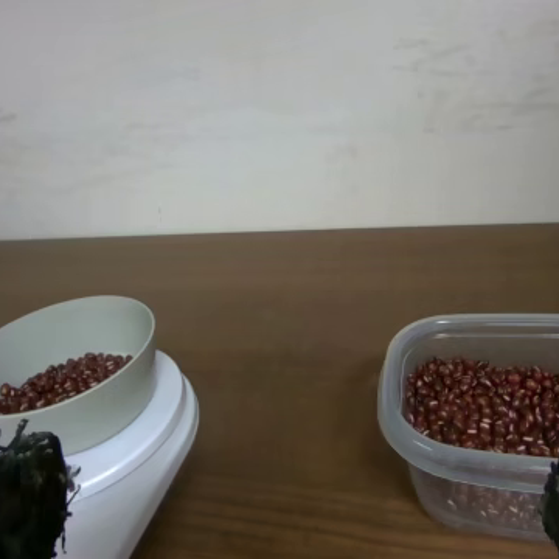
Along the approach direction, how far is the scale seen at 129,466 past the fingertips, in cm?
Estimated 14.4 centimeters.

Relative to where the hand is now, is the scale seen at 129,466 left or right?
For the scale seen at 129,466, it's left.

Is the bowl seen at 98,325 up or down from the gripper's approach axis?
You'd move down.

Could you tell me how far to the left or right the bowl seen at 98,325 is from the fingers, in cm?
15.7 centimeters to the left, roughly.

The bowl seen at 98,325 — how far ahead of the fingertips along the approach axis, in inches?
About 9.6 inches along the axis.

